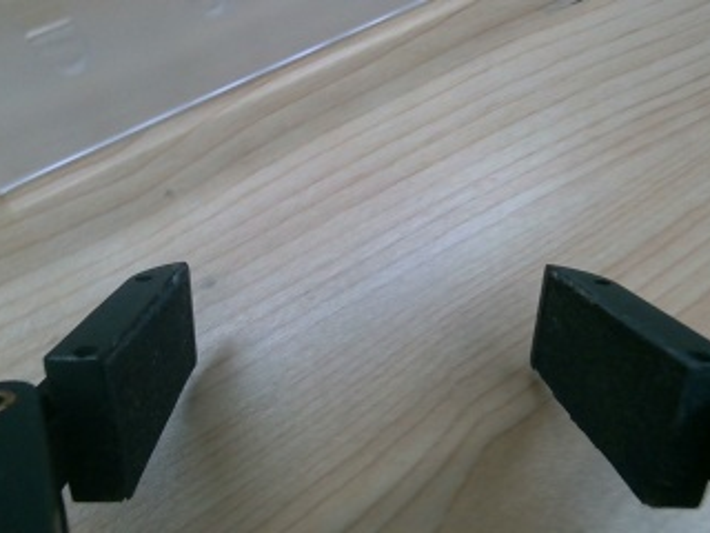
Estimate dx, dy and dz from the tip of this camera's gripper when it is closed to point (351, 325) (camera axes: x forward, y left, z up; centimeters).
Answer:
(0.0, 0.2, -0.8)

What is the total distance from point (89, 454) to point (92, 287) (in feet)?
0.21

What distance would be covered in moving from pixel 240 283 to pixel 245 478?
0.04m

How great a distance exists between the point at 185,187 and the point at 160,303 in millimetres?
65

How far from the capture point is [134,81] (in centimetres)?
12.8

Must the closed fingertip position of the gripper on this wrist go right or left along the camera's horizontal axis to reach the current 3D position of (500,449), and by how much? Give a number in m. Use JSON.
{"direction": "right", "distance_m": 0.029}

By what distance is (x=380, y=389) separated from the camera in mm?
106

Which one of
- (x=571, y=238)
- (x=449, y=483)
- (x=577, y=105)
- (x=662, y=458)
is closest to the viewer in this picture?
(x=662, y=458)

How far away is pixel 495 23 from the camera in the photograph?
0.549ft

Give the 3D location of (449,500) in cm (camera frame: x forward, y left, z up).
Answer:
(9.6, -1.8, -4.6)

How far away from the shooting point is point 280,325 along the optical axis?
0.11m

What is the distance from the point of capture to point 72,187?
0.13m

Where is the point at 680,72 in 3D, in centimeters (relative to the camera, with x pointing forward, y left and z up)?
(15.8, -10.2, 6.1)

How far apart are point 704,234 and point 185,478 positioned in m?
0.14

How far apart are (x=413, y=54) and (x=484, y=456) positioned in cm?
12.4

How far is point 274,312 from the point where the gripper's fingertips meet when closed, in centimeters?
2.1

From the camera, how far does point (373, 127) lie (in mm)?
143

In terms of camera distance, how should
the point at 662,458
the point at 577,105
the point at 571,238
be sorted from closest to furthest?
the point at 662,458, the point at 571,238, the point at 577,105

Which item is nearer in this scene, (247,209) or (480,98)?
(247,209)

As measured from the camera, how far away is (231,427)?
100 millimetres

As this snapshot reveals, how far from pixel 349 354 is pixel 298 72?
95 mm

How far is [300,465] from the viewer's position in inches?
3.84

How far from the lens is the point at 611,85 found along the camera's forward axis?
15.4cm

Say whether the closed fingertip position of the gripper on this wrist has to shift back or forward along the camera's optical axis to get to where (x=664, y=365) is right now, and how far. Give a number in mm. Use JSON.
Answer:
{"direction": "back", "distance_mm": 47}

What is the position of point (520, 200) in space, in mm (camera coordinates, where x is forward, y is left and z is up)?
(132, -44, 18)

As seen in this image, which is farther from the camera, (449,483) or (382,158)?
(382,158)

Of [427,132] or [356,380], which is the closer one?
[356,380]
